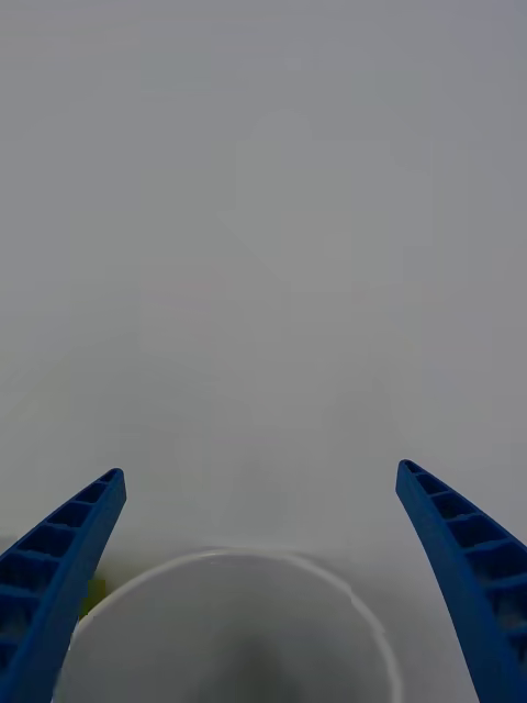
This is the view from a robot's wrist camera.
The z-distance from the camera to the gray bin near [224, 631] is 32.0 cm.
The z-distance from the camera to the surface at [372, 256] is 27.6 cm.
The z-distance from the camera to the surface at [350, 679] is 25.8 cm.
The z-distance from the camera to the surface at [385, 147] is 27.1 cm.
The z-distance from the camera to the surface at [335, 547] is 32.2 cm.
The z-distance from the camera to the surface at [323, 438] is 30.3 cm.
